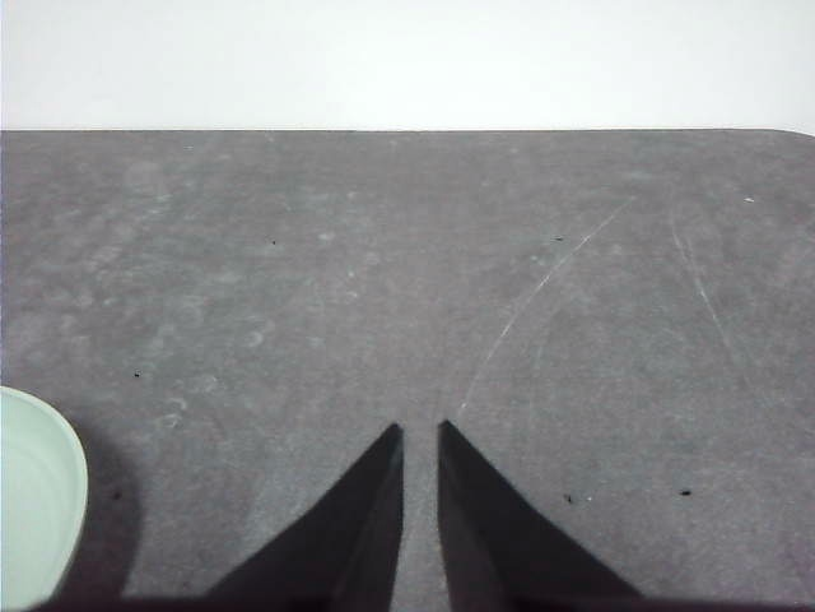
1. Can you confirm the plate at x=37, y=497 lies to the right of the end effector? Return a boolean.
false
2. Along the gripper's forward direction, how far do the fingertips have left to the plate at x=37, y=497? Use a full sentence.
The gripper's remaining advance to be level with the plate at x=37, y=497 is 3.6 in.
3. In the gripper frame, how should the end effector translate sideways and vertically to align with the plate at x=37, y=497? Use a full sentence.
Aligning the claw with the plate at x=37, y=497 in gripper coordinates takes 6.3 in to the left and 3.6 in down.
